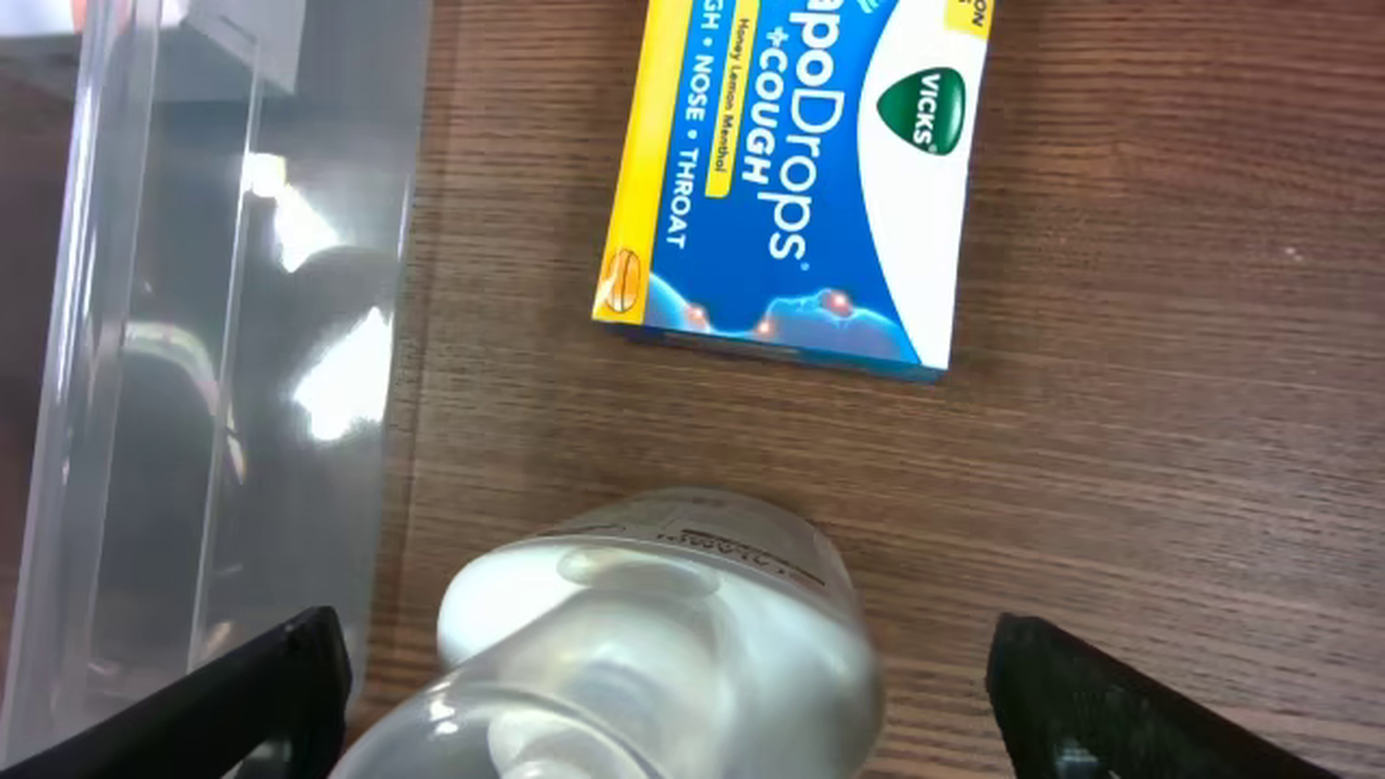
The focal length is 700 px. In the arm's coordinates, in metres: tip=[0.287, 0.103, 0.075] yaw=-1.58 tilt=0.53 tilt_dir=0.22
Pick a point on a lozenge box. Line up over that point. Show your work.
Lozenge box: pixel (786, 234)
Spot straight below the gripper: (732, 550)
Gap right in the picture ≈ 0.014 m
Gap up in the picture ≈ 0.073 m
Picture right, in the arm's axes = (cos(yaw), sin(yaw)) = (cos(-1.58), sin(-1.58)) = (-0.009, -1.000)
Picture up, in the arm's axes = (-sin(yaw), cos(yaw)) = (1.000, -0.009)
Move = gap right * picture right + gap up * picture up = 0.014 * (-0.009, -1.000) + 0.073 * (1.000, -0.009) = (0.073, -0.015) m
Goal = tip + move = (0.287, 0.103) + (0.073, -0.015) = (0.360, 0.088) m
Distance to move = sqrt(0.073^2 + (-0.015)^2) = 0.075 m
Already lined up (within 0.02 m)? 0.075 >= 0.02, so no
